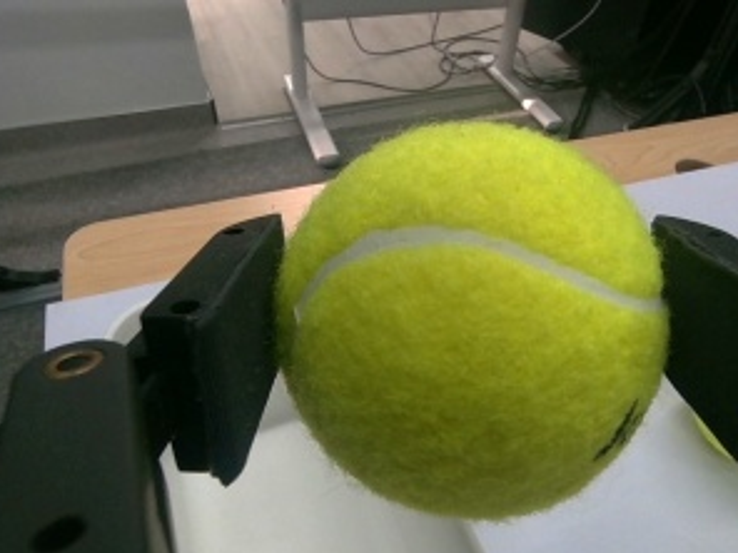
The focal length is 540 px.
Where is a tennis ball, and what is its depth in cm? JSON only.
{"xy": [472, 315], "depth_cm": 7.8}
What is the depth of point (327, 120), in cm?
179.5
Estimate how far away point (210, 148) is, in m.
1.64
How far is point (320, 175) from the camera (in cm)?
160.1
